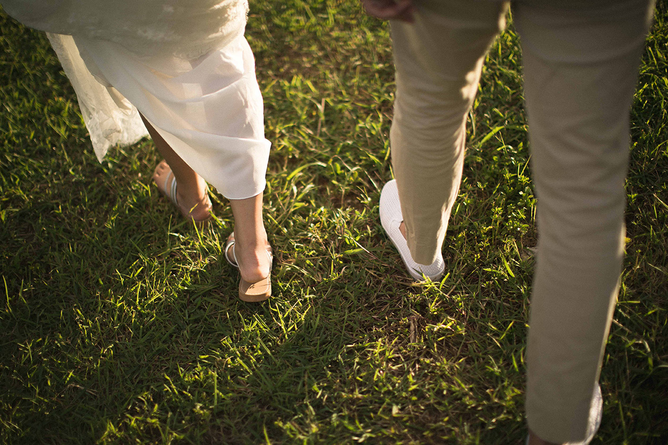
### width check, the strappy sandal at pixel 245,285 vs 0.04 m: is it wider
Yes.

